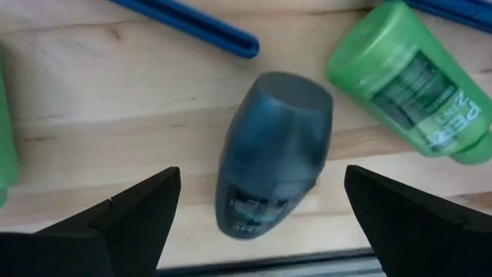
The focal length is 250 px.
finger-to-grey tube at x=270, y=154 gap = 2 centimeters
the green tube at x=407, y=77 sideways distance from gripper = right: 5 centimeters
Cam view up-or-down from the tool axis for the green tube at x=407, y=77 = up
